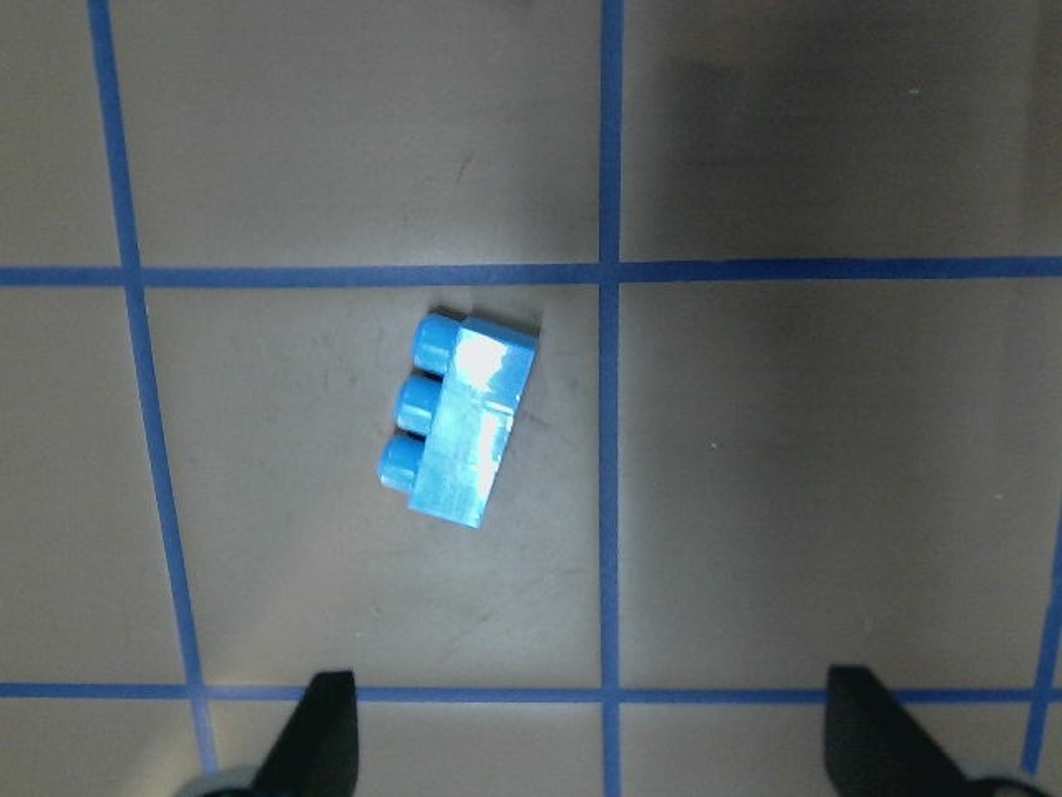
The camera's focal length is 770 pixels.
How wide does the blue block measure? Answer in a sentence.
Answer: The true width of the blue block is 5.7 cm.
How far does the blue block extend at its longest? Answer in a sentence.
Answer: Tip to tip, the blue block measures about 10.0 cm.
